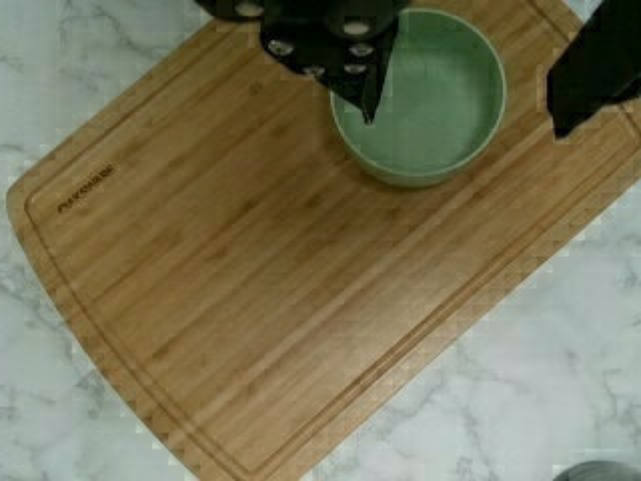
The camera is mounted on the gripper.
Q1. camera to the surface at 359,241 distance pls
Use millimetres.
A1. Estimated at 438 millimetres.

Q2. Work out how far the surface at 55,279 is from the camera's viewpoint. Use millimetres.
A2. Around 449 millimetres.

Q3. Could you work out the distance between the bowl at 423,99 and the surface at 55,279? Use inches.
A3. The distance is about 11.6 inches.

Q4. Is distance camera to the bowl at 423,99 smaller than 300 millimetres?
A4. No.

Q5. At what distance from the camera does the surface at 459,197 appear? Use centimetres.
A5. 43.8 centimetres or so.

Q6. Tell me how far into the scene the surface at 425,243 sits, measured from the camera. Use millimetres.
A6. Somewhere near 435 millimetres.

